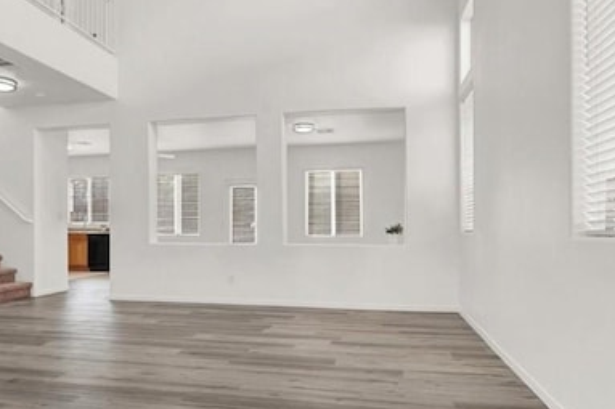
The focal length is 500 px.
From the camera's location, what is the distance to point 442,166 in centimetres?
558

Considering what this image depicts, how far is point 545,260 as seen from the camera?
2.71 meters

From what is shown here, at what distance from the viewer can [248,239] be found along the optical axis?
1130cm

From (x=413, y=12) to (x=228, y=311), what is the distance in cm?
392

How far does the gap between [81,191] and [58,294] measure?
598 cm

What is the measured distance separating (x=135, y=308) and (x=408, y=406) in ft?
12.6

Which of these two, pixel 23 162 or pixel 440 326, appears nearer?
pixel 440 326

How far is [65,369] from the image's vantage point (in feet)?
10.5

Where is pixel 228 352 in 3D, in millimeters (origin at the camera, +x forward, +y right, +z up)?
(3713, -607, -1128)

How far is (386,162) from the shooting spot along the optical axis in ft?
33.6

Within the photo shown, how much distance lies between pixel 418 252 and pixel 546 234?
2.94 metres

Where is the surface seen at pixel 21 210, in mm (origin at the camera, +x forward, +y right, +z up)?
(6502, -3919, -88)

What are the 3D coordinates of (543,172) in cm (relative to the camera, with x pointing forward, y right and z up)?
(272, 123, 17)

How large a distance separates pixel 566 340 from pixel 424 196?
3.27 meters

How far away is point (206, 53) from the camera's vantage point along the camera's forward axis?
6052mm

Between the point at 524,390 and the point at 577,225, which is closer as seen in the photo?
the point at 577,225

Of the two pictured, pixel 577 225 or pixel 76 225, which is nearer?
pixel 577 225

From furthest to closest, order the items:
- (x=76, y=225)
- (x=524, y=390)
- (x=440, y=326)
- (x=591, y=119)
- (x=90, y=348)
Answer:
1. (x=76, y=225)
2. (x=440, y=326)
3. (x=90, y=348)
4. (x=524, y=390)
5. (x=591, y=119)

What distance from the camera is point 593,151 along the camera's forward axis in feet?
7.52

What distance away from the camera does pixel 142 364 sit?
10.9 ft

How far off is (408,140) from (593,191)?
11.2ft

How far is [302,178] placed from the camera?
34.4ft

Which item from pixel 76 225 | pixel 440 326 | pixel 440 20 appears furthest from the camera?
pixel 76 225
